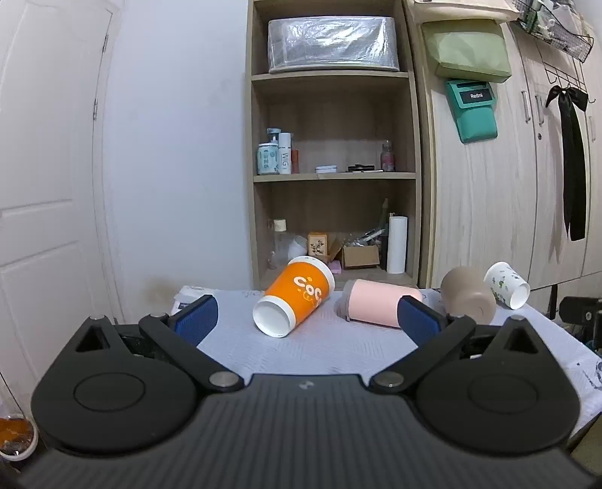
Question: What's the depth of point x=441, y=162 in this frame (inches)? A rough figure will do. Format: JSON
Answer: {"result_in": 26}

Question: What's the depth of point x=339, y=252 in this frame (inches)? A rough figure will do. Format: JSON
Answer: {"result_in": 38}

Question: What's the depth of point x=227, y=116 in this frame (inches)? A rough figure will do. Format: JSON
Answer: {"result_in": 43}

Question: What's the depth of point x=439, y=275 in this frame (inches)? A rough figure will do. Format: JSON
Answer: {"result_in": 28}

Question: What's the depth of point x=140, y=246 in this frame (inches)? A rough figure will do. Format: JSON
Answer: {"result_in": 48}

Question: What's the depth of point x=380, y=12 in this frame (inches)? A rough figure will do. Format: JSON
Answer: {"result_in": 28}

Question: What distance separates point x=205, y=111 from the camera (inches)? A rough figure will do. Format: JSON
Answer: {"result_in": 43}

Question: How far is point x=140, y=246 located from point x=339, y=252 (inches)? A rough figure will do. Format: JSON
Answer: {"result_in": 38}

